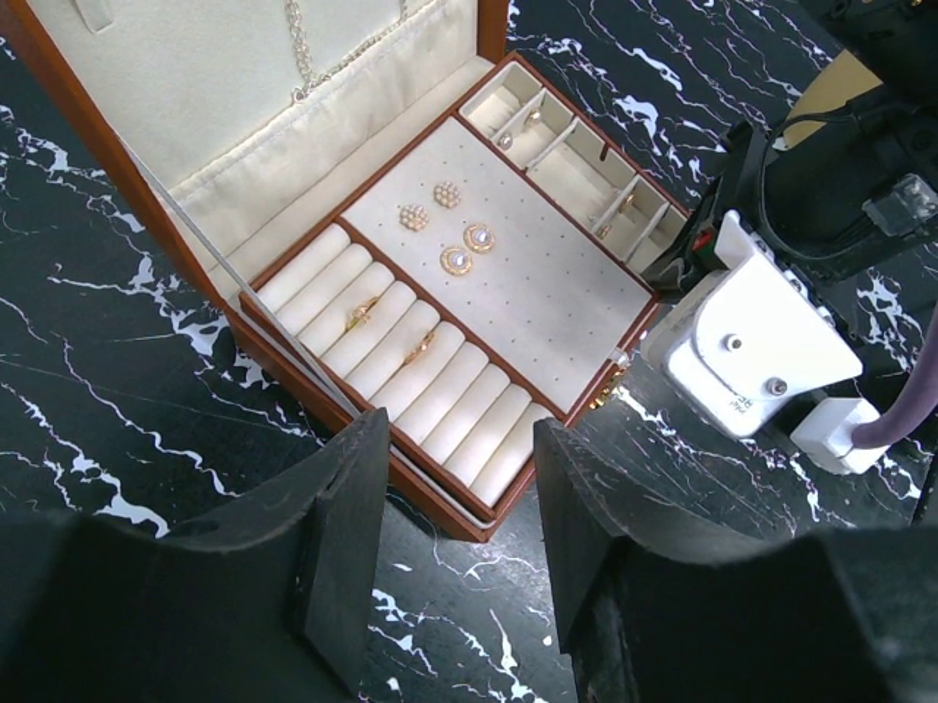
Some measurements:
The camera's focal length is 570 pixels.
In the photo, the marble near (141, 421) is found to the left of the gripper.
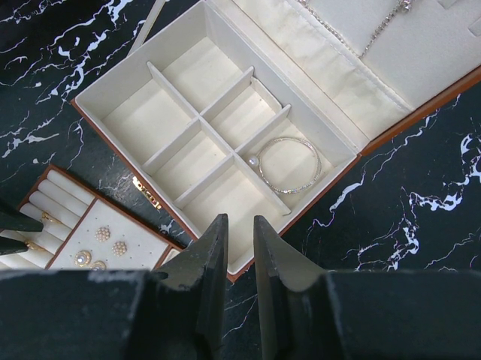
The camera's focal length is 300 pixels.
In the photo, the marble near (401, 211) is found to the right of the gripper.
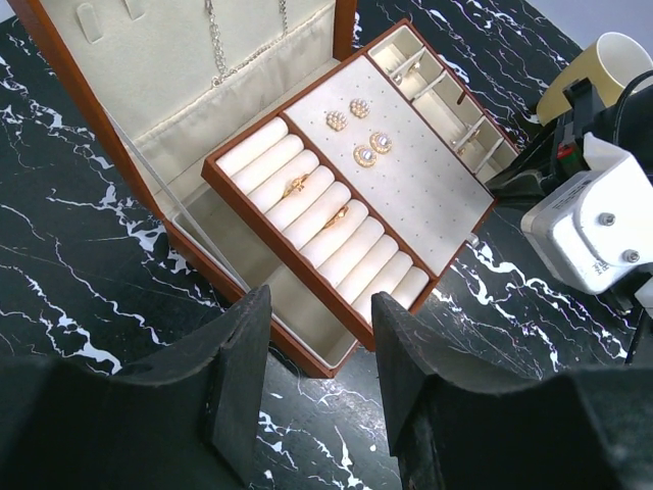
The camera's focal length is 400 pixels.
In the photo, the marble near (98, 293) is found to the left of the gripper.
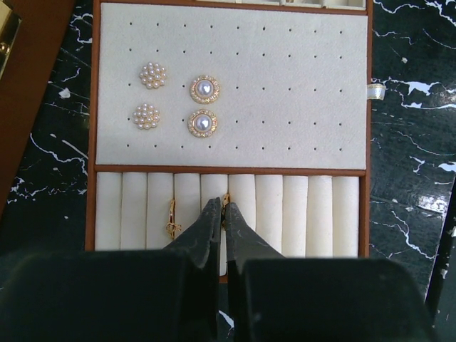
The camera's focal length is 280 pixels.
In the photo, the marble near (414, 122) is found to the right of the gripper.
